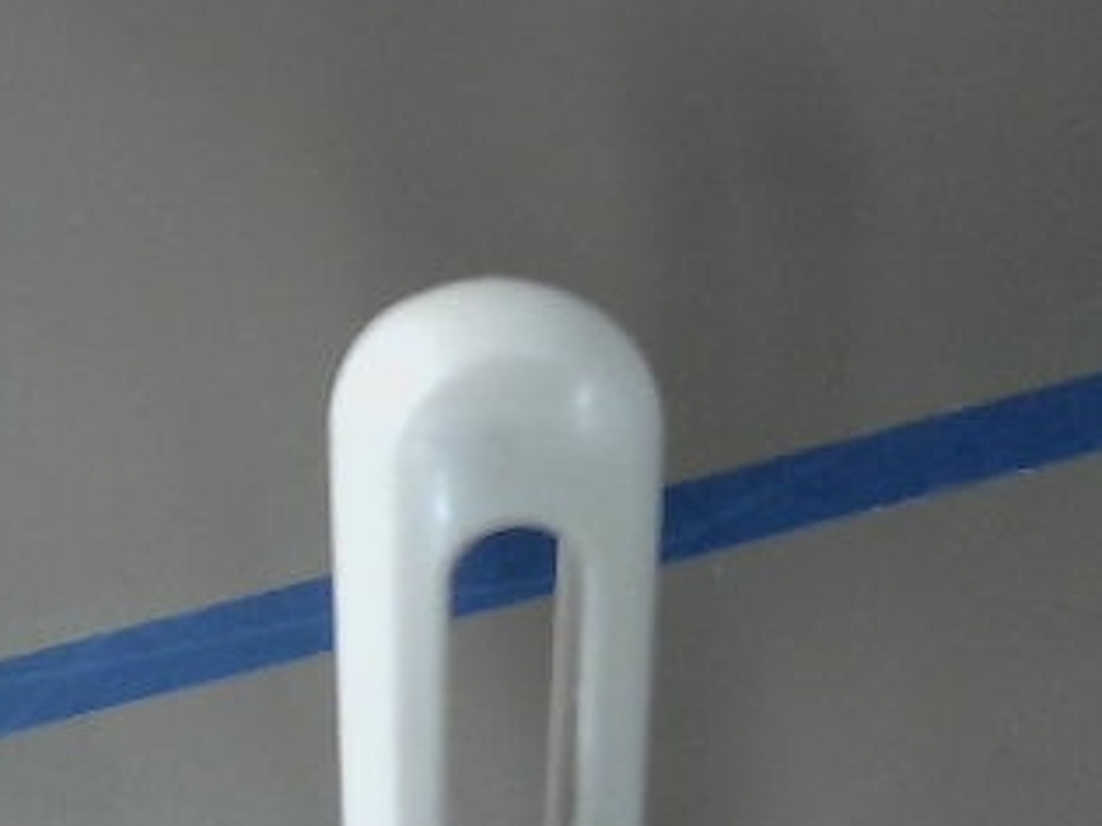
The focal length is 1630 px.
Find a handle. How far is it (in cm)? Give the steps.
Position in the image: (491, 404)
Opposite edges: (344, 745), (645, 745)
Size in the image = 645 − 344 = 301 px
Actual size ≈ 2.5 cm
Distance from the camera = focal length × actual size ÷ size in the image = 1630 × 2.5 ÷ 301 = 13.5 cm
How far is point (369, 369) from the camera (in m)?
0.13
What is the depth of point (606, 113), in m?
0.23
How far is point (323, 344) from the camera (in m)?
0.23
